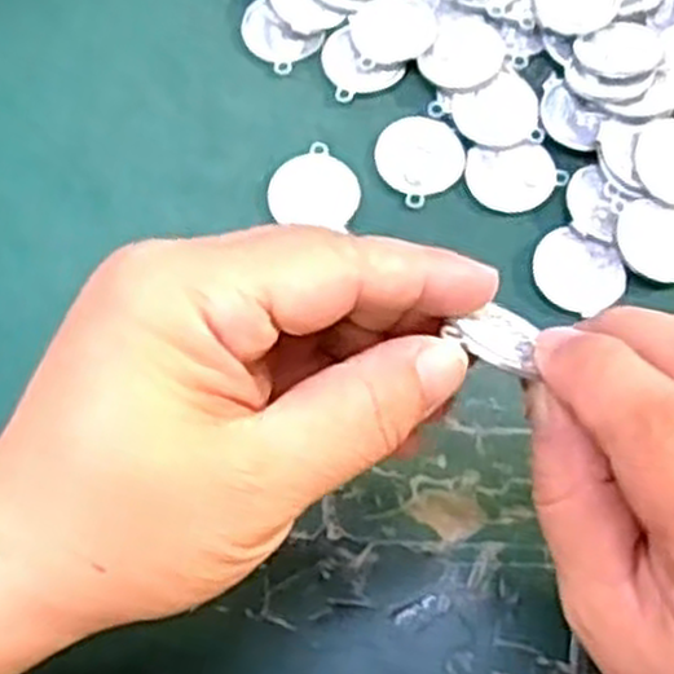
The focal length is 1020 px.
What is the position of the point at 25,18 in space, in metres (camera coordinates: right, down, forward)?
(-0.113, -0.116, 0.372)

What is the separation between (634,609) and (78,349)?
0.128m

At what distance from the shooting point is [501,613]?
0.939 ft

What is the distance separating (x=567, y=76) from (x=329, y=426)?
0.636 feet

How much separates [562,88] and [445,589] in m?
0.172

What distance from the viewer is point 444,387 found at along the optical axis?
0.219 meters

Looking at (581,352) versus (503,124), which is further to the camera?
(503,124)

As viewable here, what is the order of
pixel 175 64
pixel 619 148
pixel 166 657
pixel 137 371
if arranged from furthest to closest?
1. pixel 175 64
2. pixel 619 148
3. pixel 166 657
4. pixel 137 371

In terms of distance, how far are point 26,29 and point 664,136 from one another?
0.228m

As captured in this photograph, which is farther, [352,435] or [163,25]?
[163,25]

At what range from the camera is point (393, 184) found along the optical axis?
33.8 centimetres

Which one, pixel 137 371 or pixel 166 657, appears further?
pixel 166 657

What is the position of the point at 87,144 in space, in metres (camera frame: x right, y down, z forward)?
(-0.085, -0.066, 0.348)

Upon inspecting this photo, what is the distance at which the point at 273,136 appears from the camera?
13.72 inches

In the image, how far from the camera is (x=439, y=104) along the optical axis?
13.63 inches

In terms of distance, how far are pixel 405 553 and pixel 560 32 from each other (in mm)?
187

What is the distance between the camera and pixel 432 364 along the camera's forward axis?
8.51 inches

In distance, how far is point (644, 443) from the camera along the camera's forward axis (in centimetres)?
19.3

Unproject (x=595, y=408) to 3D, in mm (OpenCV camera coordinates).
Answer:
(52, 14, 203)

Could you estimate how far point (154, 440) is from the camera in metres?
0.194

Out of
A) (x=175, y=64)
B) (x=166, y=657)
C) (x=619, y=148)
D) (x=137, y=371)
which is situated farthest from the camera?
(x=175, y=64)

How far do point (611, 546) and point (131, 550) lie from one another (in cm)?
10.1

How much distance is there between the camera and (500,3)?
0.357 m
